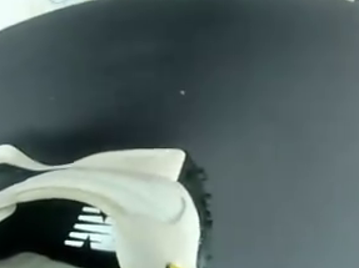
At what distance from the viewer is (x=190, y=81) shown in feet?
0.845

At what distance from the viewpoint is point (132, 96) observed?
26.0 centimetres

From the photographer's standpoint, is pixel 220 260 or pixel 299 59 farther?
pixel 220 260

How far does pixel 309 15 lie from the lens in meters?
0.247

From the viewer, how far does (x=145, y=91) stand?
259mm

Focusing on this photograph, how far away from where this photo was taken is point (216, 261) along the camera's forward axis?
282mm

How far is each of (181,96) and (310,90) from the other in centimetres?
13.8

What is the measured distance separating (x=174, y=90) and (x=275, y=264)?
9.40 inches

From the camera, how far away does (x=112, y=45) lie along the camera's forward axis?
0.254m

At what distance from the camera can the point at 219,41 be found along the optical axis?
0.828ft

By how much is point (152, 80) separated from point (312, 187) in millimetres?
210

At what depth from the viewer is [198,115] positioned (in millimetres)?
262

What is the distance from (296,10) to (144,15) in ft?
0.534

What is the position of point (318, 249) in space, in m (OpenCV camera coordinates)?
(0.181, 0.140, 0.280)

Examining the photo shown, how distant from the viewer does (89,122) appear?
0.264 m

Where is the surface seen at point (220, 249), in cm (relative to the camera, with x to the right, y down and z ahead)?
(5.0, 13.2, 28.0)

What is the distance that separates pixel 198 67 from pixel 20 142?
214 mm

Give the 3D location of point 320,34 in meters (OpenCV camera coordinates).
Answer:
(0.157, -0.115, 0.249)

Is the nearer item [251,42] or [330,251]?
[251,42]

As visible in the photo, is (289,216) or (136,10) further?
(289,216)

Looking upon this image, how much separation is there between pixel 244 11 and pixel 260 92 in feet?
0.284
